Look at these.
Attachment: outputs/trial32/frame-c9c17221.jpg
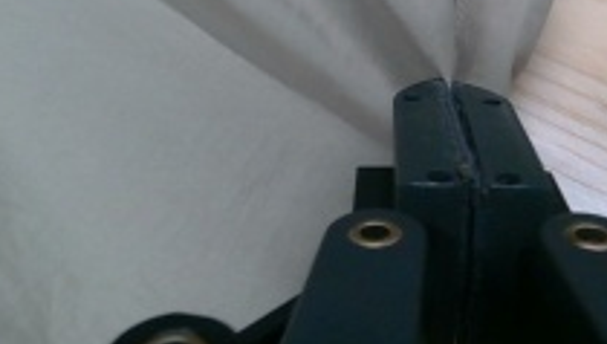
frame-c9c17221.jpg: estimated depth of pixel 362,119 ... 11 cm
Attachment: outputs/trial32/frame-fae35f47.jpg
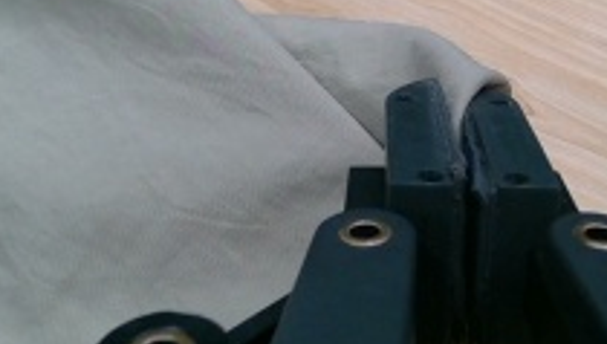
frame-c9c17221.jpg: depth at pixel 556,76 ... 13 cm
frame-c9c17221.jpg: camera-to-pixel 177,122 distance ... 12 cm
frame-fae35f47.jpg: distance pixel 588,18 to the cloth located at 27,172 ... 30 cm
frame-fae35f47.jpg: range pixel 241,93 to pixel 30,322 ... 8 cm
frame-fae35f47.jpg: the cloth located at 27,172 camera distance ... 17 cm
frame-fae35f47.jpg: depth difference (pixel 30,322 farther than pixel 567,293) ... 11 cm
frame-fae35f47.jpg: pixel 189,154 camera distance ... 16 cm
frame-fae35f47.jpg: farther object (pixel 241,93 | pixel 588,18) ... pixel 588,18
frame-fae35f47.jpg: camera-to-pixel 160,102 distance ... 17 cm
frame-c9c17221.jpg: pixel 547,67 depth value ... 13 cm
